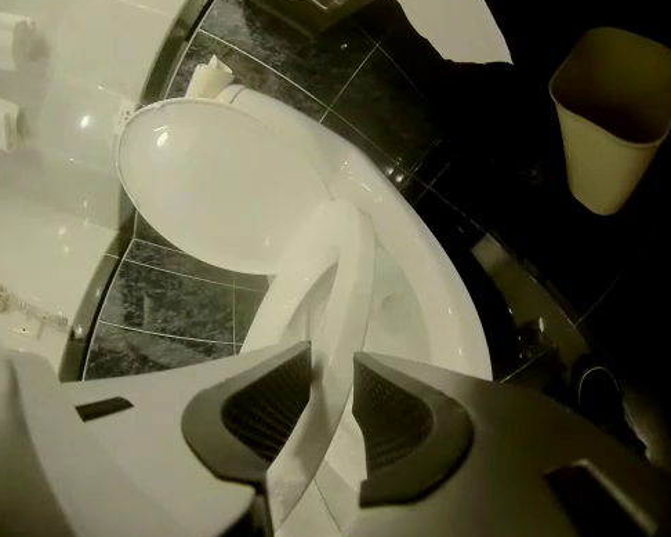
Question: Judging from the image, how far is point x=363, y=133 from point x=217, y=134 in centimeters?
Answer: Close to 45.4 centimeters.

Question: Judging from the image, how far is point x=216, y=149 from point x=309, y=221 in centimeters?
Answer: Close to 23.0 centimeters.

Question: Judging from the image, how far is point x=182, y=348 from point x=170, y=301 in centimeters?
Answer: Close to 15.9 centimeters.

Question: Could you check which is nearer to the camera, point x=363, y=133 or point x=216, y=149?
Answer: Closer: point x=216, y=149

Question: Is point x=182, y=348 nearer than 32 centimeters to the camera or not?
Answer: no

